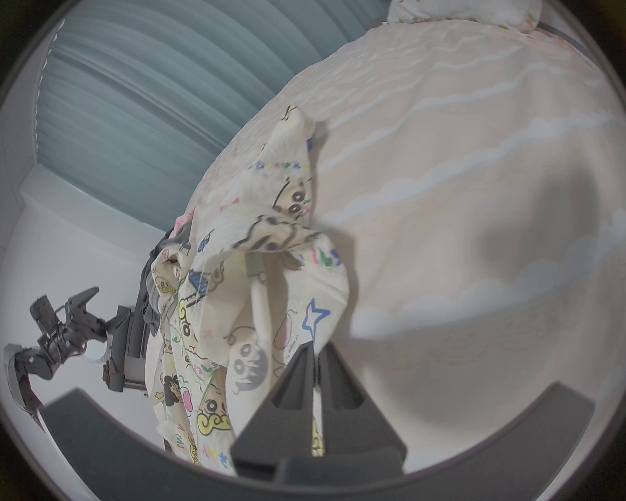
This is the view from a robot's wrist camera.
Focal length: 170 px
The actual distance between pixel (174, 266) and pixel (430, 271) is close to 14.4 inches.
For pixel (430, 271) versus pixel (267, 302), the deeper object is pixel (267, 302).
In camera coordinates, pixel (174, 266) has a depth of 10.4 inches.
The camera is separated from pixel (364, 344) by 3.1 inches.
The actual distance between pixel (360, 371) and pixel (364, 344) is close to 0.6 inches.
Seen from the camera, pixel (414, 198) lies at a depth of 3.5 inches.
